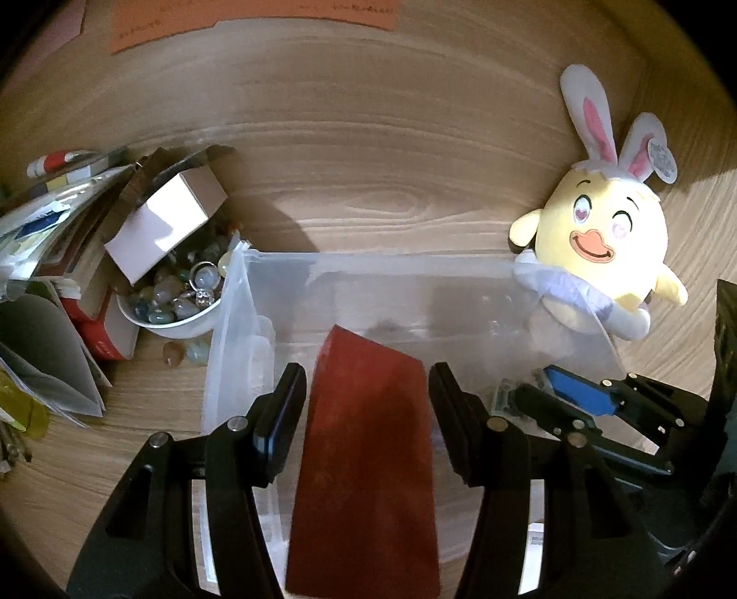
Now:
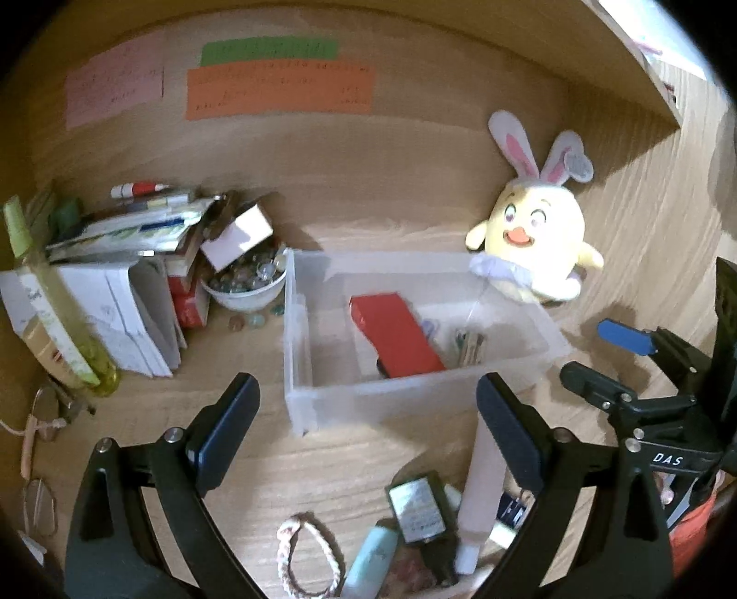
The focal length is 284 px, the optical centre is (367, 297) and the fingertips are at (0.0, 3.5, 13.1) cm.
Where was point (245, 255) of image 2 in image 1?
[173, 254]
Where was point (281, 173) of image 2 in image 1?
[241, 117]
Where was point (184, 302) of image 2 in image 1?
[92, 331]
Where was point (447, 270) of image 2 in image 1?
[484, 283]
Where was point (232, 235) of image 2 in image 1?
[142, 228]
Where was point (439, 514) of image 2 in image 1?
out of view
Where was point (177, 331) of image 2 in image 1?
[93, 367]
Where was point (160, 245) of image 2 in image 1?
[23, 262]
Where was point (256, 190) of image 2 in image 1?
[204, 148]
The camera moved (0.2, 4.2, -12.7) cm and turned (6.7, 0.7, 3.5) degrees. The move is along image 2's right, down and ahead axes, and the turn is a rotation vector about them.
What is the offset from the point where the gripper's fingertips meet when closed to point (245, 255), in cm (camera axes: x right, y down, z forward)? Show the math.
Match in image 1: (173, 254)
Lens distortion: too large to triangulate
Estimated depth ~ 28.9 cm
Right of the camera ~ -13.4 cm
Down from the camera ~ -4.7 cm
From the fingertips = (right, down, depth) - fingertips = (-13.4, -4.7, 28.9) - (0.0, 3.5, 13.1) = (-13.4, -8.2, 15.8) cm
Would the fingertips close on that exact spot? no
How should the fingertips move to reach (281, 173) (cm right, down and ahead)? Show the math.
Match in image 1: (241, 117)
Lens distortion: too large to triangulate
Estimated depth ~ 29.5 cm
Right of the camera ~ -10.1 cm
Down from the camera ~ -14.5 cm
From the fingertips = (right, down, depth) - fingertips = (-10.1, -14.5, 29.5) - (0.0, 3.5, 13.1) = (-10.1, -18.0, 16.4) cm
Would the fingertips close on that exact spot? no
